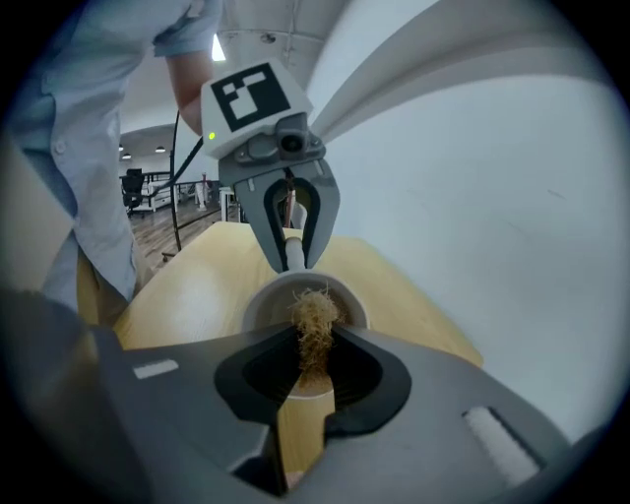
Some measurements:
Where along the depth axis is the brush @ [315, 320], counting from the camera? A rough figure will do. Write numbers in words.
Nine centimetres
Where along the depth axis is the point at [433, 221], counting from the camera? A rough figure will do. Write numbers in words.
Thirty-three centimetres
Where along the depth axis is the point at [439, 220], counting from the camera? A rough figure will do. Write numbers in words.
Thirty-one centimetres
Where along the depth axis is the point at [352, 228], counting from the camera? A rough figure will do. Write numbers in words.
Seventy-five centimetres
Where along the depth axis is the point at [254, 269], counting from the camera? A rough figure will do. Write numbers in words.
Thirty-one centimetres
Where along the depth axis is the point at [316, 150], counting from the camera? A rough figure will do. Write numbers in words.
Twelve centimetres
Depth check: is the point at [436, 266] in front of the point at [409, 315] from the camera's point of view? Answer yes or no.
No
